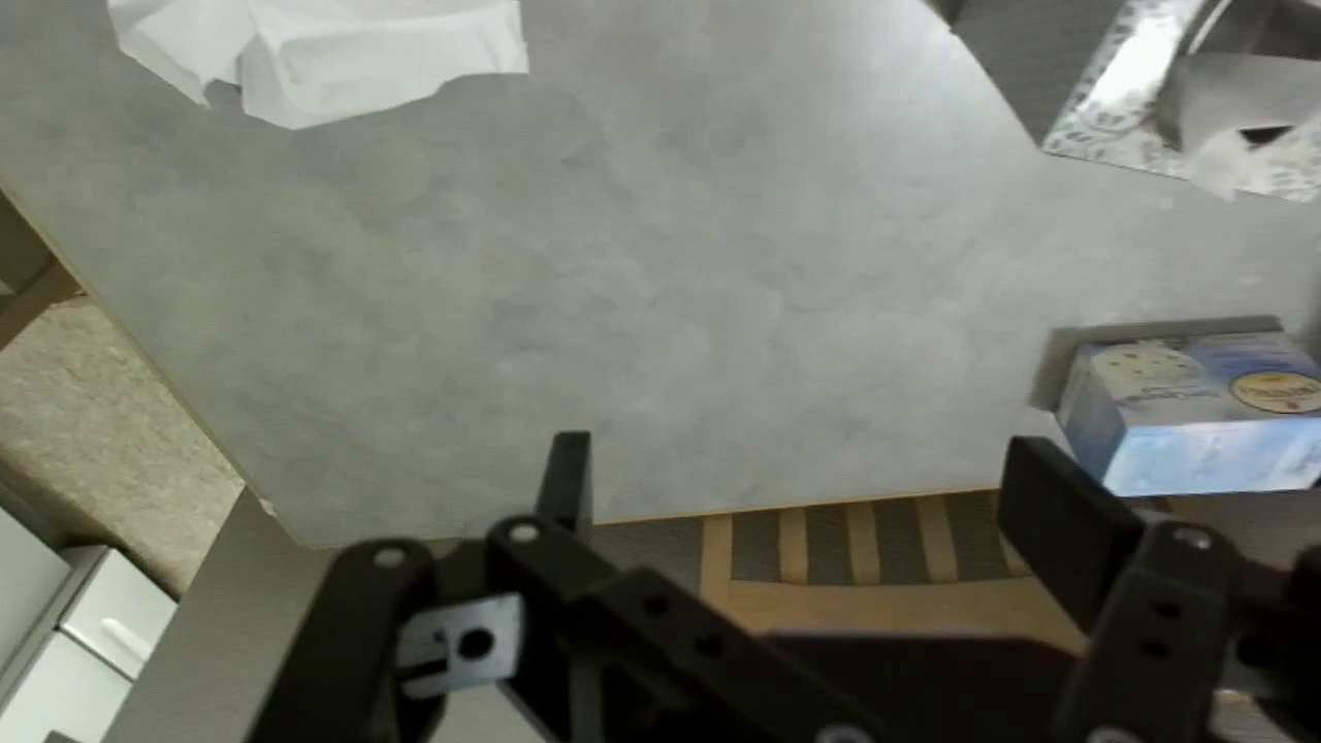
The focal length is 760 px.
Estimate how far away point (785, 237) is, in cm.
46.9
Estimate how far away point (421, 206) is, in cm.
47.0
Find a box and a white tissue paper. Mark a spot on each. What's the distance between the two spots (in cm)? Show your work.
Box: pixel (1190, 411), depth ≈ 45.5 cm
White tissue paper: pixel (327, 60), depth ≈ 38.8 cm
Offset in the image plane ≈ 52.2 cm
Depth offset = 45.5 - 38.8 = 6.7 cm
Total distance = √(offset in the image plane² + depth offset²) = √(52.2² + 6.7²) = 52.6 cm
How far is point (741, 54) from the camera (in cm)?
39.7
